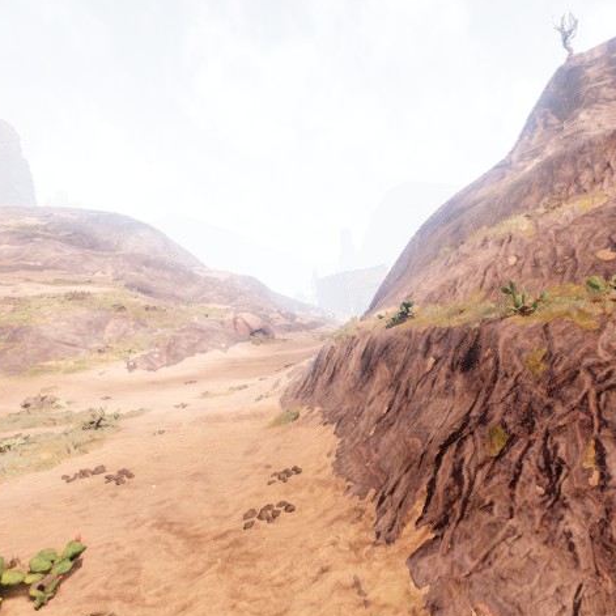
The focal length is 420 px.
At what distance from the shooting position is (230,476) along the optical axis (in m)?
7.94

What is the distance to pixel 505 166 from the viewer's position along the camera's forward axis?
30.5m

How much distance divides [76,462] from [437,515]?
9.37 m

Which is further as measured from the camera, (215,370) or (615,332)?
(215,370)

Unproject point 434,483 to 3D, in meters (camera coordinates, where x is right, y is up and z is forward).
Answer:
(1.49, -2.06, 4.67)

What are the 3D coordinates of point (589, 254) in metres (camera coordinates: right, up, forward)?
(5.86, 1.10, 8.28)

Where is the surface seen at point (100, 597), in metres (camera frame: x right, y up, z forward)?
(-2.34, -3.30, 4.82)

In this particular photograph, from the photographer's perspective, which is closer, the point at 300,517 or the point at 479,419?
the point at 479,419

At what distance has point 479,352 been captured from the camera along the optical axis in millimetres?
6134

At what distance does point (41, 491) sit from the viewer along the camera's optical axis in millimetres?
8640

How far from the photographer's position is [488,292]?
9871mm

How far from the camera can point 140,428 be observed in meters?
13.1

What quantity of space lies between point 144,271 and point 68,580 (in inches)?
2292

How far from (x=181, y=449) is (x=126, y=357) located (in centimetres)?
1988

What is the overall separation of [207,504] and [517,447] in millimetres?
5049

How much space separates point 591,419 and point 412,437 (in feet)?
8.67

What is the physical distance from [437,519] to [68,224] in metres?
75.3

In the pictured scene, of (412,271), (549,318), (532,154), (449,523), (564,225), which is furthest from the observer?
(532,154)

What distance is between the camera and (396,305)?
44.6ft

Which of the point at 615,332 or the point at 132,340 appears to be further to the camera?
the point at 132,340

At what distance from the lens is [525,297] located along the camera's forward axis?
6.42 meters

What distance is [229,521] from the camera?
20.2 ft

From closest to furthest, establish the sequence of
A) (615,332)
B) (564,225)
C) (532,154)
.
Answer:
(615,332) < (564,225) < (532,154)
